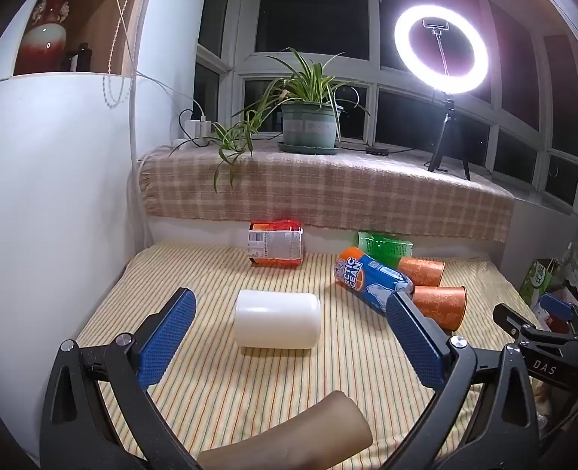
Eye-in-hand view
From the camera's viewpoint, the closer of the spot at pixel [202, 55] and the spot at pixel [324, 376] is the spot at pixel [324, 376].
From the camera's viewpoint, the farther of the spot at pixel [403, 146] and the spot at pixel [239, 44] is the spot at pixel [403, 146].
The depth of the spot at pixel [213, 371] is 9.0 in.
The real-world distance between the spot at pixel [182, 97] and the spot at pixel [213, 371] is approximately 27.9 in.
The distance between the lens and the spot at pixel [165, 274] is 15.2 in.
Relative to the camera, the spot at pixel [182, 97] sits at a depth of 22.1 in.
